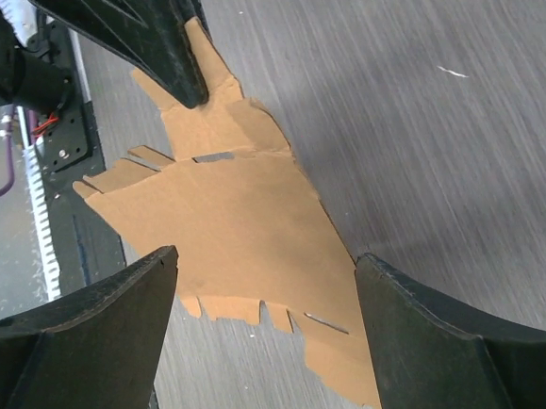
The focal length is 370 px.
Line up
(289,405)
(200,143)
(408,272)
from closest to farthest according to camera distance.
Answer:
(200,143)
(408,272)
(289,405)

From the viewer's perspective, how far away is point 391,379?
4.14 inches

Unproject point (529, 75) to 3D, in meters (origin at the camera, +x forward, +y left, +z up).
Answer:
(0.285, -0.198, 0.100)

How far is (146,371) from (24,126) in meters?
0.510

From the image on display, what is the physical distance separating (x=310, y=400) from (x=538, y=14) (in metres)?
0.367

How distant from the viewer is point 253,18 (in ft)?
1.257

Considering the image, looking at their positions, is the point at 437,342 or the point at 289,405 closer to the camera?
the point at 437,342

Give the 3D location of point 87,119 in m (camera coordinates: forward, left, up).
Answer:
(0.457, 0.230, 0.106)

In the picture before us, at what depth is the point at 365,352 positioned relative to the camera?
0.294 m

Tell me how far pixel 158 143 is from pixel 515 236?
1.159ft

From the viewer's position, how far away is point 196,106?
0.159 meters

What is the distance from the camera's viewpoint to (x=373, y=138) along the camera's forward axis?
32.5 centimetres

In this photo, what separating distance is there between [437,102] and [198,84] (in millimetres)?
234

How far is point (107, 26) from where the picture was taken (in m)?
0.149

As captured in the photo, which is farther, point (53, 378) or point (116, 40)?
point (116, 40)

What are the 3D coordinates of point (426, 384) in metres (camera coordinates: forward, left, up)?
(0.082, -0.035, -0.041)

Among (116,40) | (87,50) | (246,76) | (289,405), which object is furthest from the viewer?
(87,50)

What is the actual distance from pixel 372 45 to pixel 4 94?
1.246 ft

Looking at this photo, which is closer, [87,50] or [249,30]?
[249,30]

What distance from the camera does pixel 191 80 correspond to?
0.148m

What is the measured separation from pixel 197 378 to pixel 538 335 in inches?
14.16

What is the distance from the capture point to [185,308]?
0.379 m

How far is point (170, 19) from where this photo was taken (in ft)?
0.433
